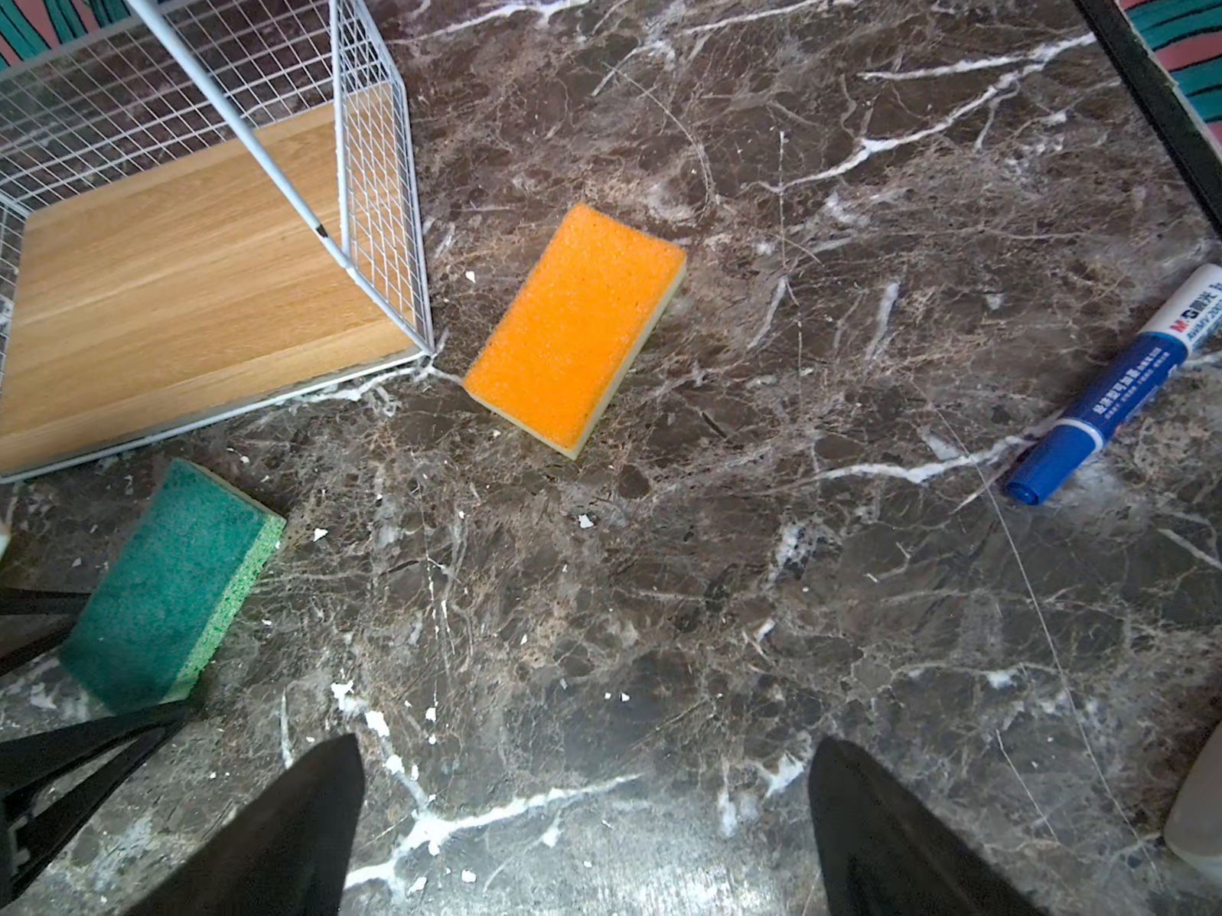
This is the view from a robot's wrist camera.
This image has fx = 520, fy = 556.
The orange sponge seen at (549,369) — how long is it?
I'd guess 0.115 metres.
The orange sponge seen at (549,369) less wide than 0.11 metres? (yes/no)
yes
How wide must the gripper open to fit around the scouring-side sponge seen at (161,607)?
About 0.073 metres across.
